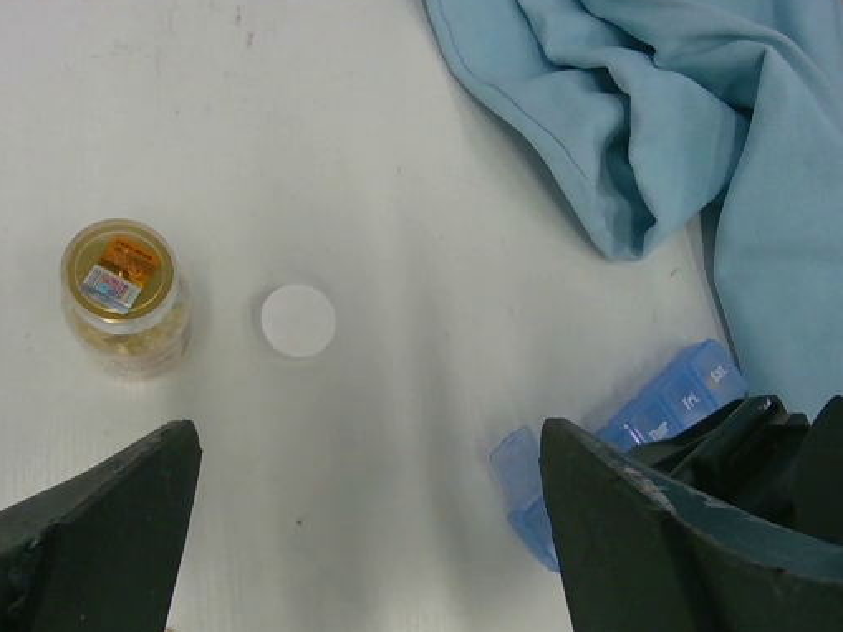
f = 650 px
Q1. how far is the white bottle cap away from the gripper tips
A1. 0.197 m

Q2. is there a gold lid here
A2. Yes

